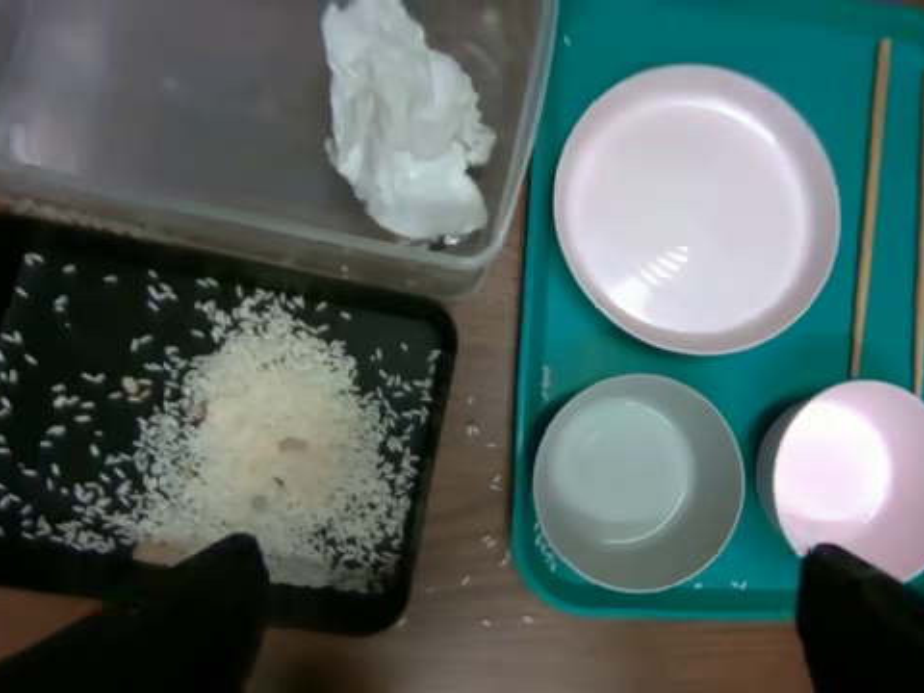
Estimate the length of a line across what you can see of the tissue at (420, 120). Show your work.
Actual size ~ 8.3 cm
Opposite edges: (331, 123), (483, 118)
Size in pixels = sqrt((483 - 331)**2 + (123 - 118)**2) = 152 px
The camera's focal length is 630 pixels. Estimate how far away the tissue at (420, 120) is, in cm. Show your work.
Distance from the camera = focal length * actual size / size in pixels = 630 * 8.3 / 152 = 34.4 cm
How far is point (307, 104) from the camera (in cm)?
38.5
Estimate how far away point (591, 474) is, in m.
0.377
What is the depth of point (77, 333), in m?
0.358
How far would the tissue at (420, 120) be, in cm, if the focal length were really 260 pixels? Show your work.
Distance from the camera = focal length * actual size / size in pixels = 260 * 8.3 / 152 = 14.2 cm
